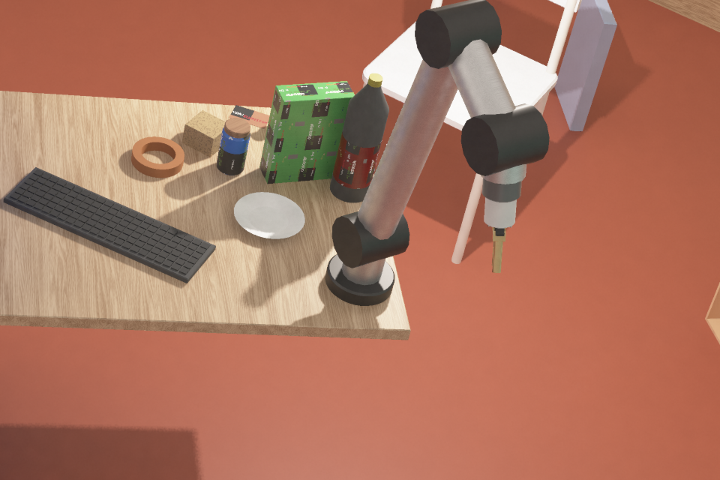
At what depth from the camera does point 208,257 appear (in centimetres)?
416.2

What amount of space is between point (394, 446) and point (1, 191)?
134.7 cm

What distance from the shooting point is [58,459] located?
4.811 m

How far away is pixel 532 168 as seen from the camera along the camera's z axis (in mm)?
6062

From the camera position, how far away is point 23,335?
5.108 meters

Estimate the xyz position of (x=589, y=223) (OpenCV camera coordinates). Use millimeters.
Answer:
(676, -50, 5908)

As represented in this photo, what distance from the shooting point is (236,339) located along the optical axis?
524.6 centimetres

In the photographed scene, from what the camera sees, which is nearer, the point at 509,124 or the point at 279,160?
the point at 509,124

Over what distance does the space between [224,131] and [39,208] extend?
44.4 cm

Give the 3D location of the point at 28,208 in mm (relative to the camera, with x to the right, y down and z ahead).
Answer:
(-690, -65, 4160)

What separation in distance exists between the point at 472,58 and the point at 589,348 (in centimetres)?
199.1

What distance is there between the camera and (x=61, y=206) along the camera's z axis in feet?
13.711

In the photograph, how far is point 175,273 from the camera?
409.2 centimetres

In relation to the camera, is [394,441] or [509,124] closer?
[509,124]

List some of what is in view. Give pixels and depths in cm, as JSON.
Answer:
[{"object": "keyboard", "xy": [110, 224], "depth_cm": 416.5}, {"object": "card", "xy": [250, 116], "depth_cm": 456.6}]

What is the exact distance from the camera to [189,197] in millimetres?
4306

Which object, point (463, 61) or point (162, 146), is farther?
point (162, 146)

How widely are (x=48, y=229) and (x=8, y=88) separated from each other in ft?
5.997
